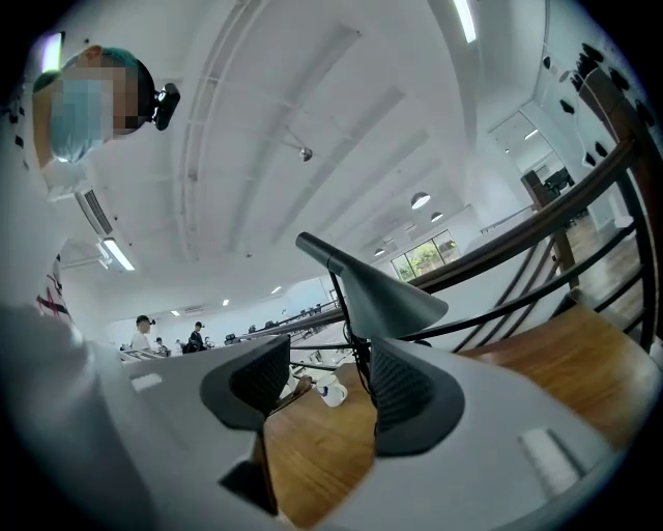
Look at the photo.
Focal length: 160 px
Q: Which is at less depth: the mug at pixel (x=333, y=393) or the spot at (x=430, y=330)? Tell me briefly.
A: The mug at pixel (x=333, y=393) is closest.
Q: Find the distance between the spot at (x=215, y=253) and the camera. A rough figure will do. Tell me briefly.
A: 4.1 meters, roughly.
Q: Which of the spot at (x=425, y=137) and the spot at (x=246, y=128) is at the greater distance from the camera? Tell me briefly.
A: The spot at (x=425, y=137) lies farther out.
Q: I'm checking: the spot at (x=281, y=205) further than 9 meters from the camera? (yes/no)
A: No
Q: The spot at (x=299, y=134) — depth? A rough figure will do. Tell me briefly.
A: Somewhere near 2.3 meters.
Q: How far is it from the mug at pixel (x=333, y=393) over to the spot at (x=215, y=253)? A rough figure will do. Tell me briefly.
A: Looks like 5.1 meters.
